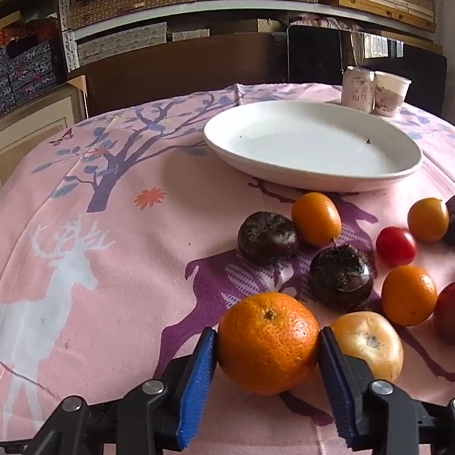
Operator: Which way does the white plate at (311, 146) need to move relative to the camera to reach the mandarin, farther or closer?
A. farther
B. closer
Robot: B
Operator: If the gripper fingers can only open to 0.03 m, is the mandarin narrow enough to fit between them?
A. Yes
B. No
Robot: B
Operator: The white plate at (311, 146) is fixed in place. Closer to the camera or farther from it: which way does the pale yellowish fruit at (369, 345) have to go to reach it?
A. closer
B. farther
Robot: B
